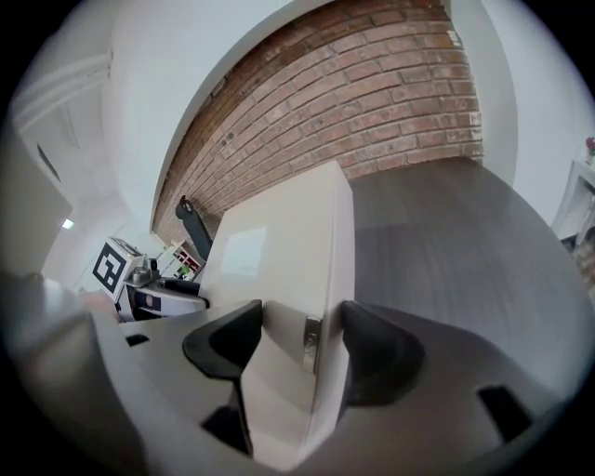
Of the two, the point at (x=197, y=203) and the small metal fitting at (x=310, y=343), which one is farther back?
I'd go with the point at (x=197, y=203).
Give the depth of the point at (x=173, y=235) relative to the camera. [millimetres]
The camera is 2049mm from the point at (x=173, y=235).
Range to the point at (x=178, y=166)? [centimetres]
Approximately 84.7cm.
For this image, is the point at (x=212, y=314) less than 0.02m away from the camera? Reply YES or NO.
NO
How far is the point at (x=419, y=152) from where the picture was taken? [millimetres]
396mm.
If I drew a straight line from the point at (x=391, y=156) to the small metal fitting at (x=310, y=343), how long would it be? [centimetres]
Around 62.8cm.
